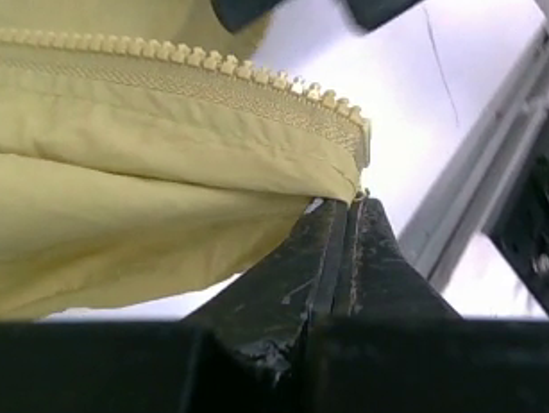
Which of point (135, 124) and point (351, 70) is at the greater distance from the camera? point (351, 70)
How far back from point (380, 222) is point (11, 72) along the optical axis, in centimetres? roughly 2.3 centimetres
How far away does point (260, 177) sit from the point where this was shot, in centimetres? roughly 13.7 centimetres
